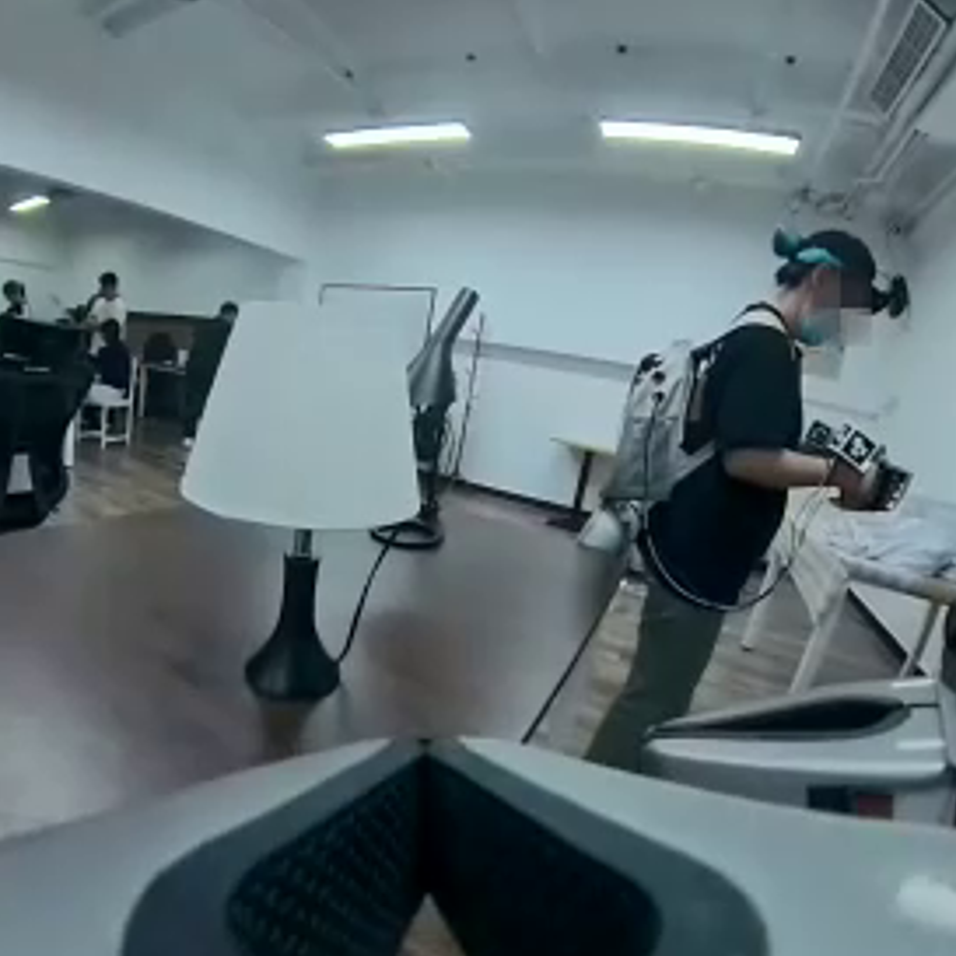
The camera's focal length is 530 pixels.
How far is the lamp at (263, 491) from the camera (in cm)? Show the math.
Actual size ≈ 15.2 cm
Edge pixels: (187, 464), (362, 528)
Apparent size = sqrt((362 - 187)^2 + (528 - 464)^2) = 186 px
Depth = focal length * actual size / apparent size = 530 * 15.2 / 186 = 43.3 cm
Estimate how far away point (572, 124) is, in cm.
336.4
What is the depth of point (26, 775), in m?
0.30
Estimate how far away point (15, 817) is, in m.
0.27
